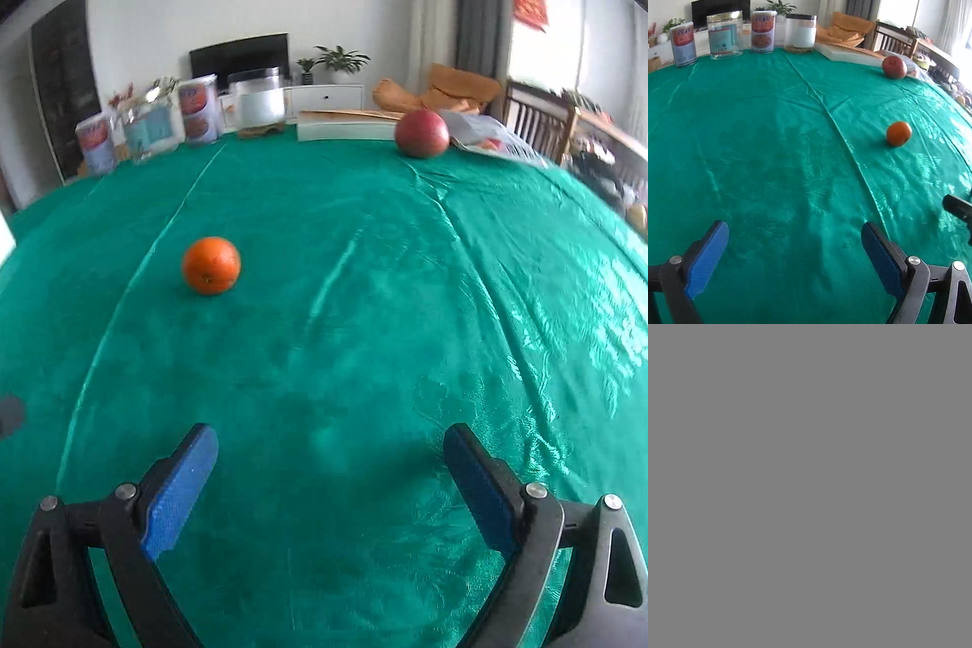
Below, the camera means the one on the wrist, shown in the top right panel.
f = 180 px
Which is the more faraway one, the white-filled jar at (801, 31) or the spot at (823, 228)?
white-filled jar at (801, 31)
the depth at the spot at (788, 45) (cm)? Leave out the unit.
40.7
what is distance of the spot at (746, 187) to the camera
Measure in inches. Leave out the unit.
5.5
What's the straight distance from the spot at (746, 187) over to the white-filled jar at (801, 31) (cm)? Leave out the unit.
42.5
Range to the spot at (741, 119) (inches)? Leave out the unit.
7.7
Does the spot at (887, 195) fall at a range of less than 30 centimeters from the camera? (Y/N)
Y
